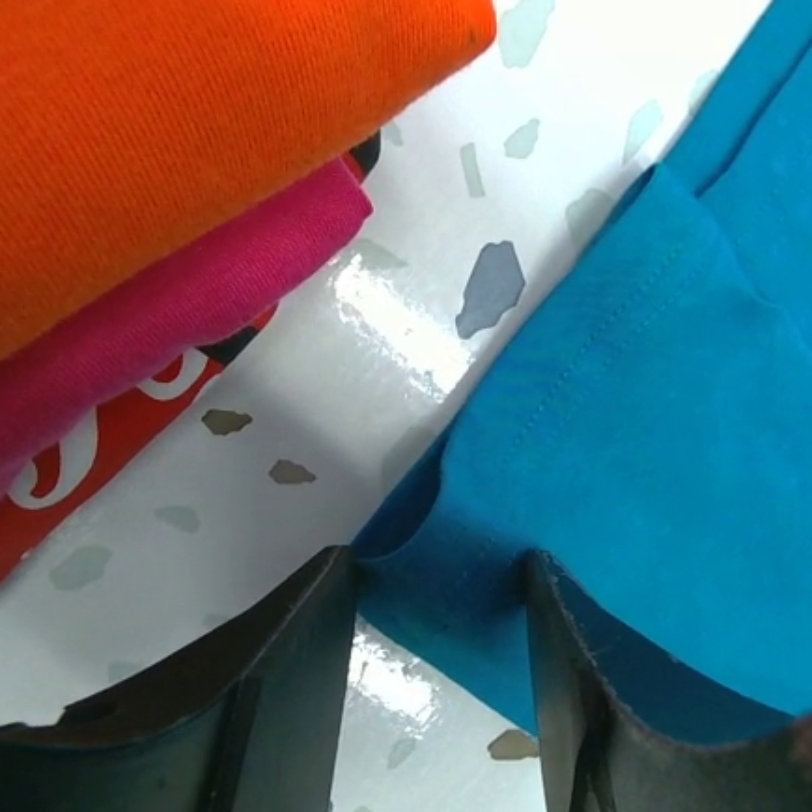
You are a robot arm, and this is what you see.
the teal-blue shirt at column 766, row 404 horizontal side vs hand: right
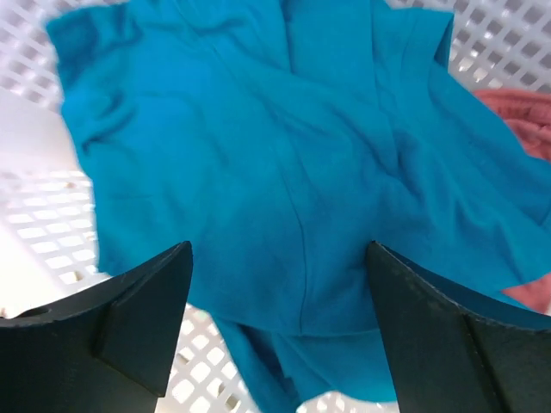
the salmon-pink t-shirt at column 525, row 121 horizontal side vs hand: right
